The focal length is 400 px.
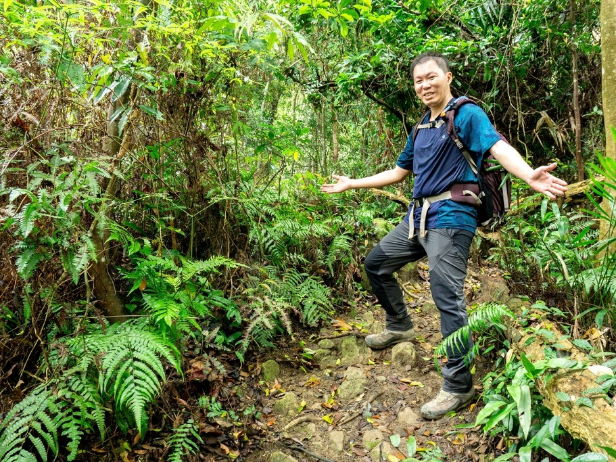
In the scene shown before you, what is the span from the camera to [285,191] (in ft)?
15.8

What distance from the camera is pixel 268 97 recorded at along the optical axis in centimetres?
446

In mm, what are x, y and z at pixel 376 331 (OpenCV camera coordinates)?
(736, 1074, 4264)

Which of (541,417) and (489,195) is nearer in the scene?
(541,417)

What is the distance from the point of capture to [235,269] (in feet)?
12.3

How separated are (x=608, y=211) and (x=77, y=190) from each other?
4385 millimetres

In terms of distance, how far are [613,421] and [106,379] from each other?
8.99 ft

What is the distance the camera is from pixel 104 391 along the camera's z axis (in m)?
2.38

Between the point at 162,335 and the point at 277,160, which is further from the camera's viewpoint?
the point at 277,160

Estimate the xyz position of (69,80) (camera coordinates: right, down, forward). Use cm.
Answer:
(-166, -105, 281)

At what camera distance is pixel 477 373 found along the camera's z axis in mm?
3472

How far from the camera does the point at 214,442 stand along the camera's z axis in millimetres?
2837

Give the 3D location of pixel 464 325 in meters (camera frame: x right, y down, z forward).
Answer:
(1.19, 0.72, 3.04)

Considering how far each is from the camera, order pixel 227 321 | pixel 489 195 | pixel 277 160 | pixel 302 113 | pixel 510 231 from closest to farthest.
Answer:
pixel 489 195, pixel 227 321, pixel 277 160, pixel 510 231, pixel 302 113

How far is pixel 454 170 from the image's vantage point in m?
3.13

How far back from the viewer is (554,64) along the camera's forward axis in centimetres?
656

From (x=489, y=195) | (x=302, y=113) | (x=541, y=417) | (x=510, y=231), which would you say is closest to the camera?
(x=541, y=417)

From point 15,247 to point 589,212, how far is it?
3761 millimetres

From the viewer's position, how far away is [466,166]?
3090 mm

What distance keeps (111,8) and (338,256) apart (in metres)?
3.29

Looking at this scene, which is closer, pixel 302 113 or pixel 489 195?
pixel 489 195

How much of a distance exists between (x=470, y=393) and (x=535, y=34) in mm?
5965

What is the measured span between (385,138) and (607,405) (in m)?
6.09
